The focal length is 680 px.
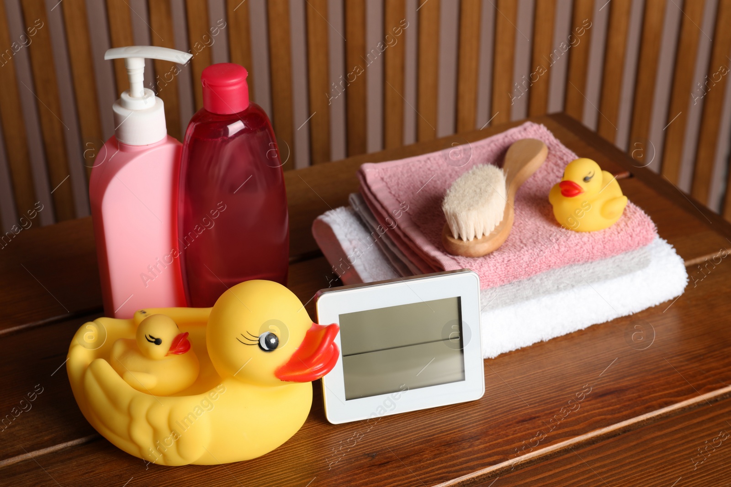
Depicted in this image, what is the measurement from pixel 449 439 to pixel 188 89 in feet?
3.85

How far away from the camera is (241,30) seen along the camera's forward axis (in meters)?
1.38

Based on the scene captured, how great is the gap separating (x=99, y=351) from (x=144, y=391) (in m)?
0.06

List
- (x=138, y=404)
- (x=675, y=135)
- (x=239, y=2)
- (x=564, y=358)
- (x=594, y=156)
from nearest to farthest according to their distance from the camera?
(x=138, y=404) → (x=564, y=358) → (x=594, y=156) → (x=239, y=2) → (x=675, y=135)

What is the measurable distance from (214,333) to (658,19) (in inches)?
57.0

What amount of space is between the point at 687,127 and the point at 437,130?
64 centimetres

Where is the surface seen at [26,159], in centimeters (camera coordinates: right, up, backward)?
(-70, 18, -142)

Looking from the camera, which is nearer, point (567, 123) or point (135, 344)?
point (135, 344)

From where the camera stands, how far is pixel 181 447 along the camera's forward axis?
49cm

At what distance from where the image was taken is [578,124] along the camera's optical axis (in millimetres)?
1043

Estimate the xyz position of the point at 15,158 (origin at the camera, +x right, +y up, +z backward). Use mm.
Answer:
(-721, 176, -1407)

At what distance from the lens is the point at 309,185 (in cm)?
90

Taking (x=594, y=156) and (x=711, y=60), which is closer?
(x=594, y=156)

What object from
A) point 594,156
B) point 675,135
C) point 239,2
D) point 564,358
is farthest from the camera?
point 675,135

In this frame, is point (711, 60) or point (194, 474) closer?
point (194, 474)

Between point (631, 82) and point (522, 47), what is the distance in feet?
0.95

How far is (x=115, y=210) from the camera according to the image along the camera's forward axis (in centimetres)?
57

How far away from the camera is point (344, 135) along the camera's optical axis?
1.62 meters

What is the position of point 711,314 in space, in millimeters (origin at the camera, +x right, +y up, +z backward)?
(348, -71, -689)

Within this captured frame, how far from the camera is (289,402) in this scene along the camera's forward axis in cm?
52

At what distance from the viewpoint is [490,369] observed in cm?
63

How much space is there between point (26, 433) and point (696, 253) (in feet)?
2.29

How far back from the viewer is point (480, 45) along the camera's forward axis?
1.60m
